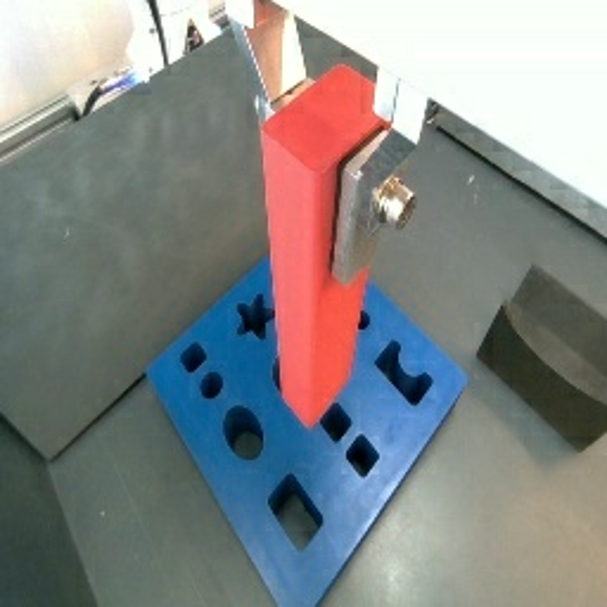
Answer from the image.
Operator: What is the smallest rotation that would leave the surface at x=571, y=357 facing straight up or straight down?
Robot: 31 deg
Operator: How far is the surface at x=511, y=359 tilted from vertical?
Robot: 0 deg
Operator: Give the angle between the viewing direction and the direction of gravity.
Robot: 36 deg
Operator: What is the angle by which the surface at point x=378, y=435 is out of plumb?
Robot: 90 deg
